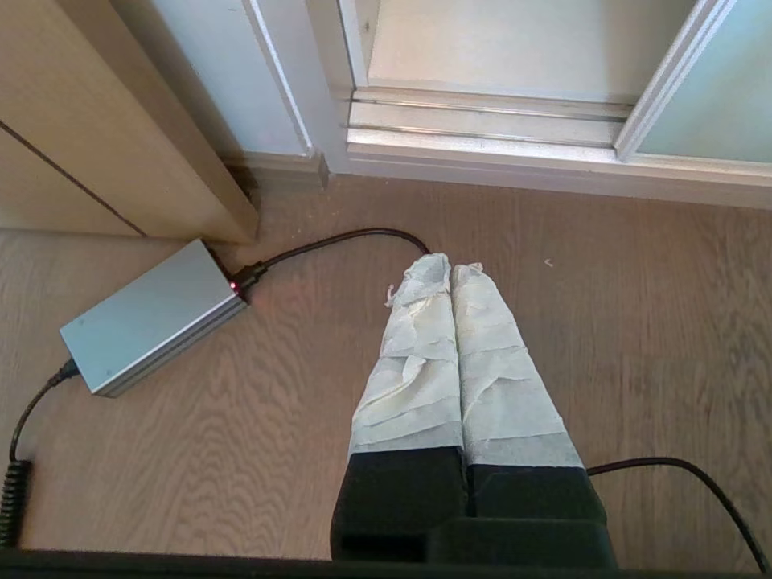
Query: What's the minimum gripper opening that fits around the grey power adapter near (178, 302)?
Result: approximately 110 millimeters
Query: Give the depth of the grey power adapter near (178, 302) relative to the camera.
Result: approximately 669 millimeters
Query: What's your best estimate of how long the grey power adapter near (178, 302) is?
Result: approximately 210 millimeters
